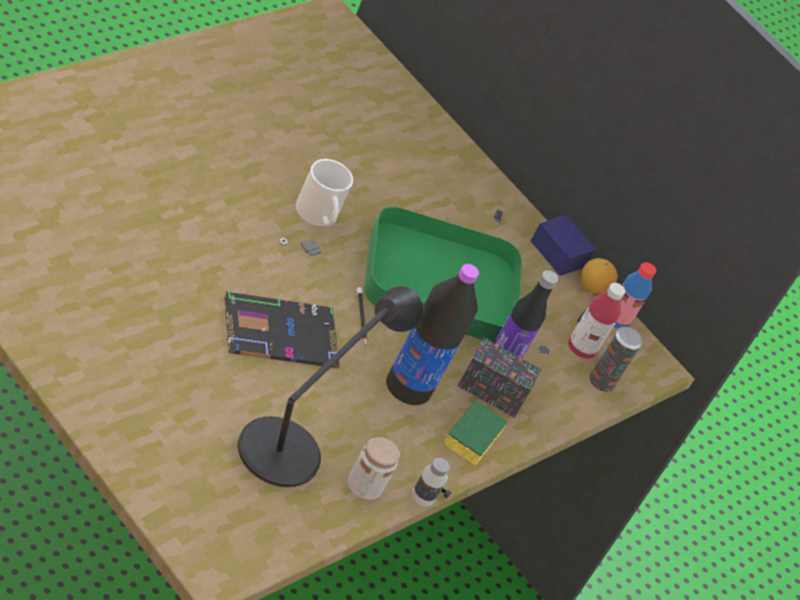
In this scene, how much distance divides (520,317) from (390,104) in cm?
70.3

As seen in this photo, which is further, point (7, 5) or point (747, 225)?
point (7, 5)

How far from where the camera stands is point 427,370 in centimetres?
371.9

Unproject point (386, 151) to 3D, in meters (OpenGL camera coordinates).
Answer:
(-0.027, 0.296, -4.231)

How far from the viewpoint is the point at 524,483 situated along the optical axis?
4703 mm

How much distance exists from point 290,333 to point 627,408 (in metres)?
0.661

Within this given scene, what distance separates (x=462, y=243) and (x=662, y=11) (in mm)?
583

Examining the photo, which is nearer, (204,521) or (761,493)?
(204,521)

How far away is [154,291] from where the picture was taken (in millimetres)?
3759

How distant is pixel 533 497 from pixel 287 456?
1226mm

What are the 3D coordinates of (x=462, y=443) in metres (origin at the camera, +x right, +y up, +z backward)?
(0.109, -0.251, -3.723)

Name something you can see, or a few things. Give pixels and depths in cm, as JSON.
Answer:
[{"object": "bottle", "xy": [527, 317], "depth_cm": 382.6}, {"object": "box", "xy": [499, 377], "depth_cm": 380.5}]

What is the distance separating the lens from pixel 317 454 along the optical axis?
3.608 meters

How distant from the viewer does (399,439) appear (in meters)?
3.720

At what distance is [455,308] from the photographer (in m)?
3.620

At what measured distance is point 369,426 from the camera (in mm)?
3716

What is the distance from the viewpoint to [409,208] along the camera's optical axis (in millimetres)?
4139

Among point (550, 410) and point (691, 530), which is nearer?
point (550, 410)
